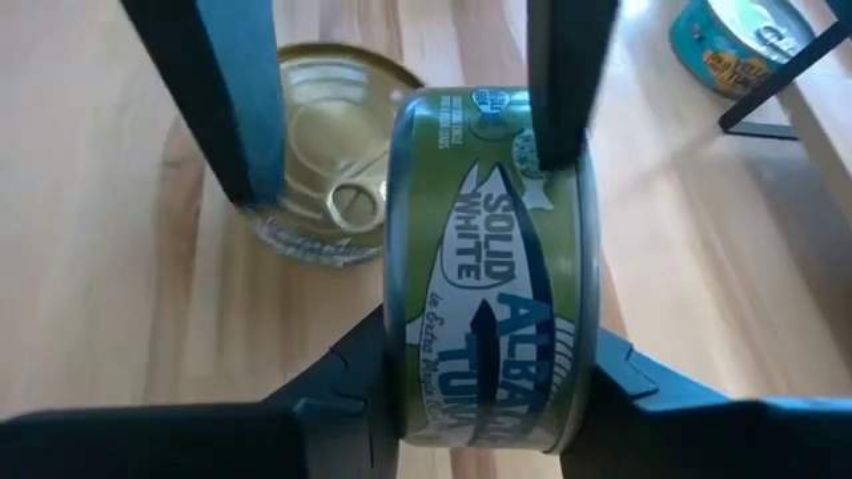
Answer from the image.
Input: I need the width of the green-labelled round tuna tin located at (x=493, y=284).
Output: approx. 0.033 meters
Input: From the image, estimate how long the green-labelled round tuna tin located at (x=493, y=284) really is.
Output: approx. 0.068 meters
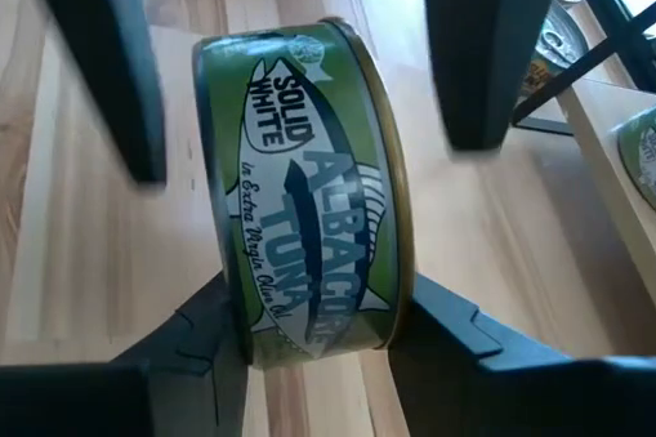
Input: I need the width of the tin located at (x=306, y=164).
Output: approx. 0.034 meters
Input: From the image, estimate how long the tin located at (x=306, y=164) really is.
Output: approx. 0.067 meters
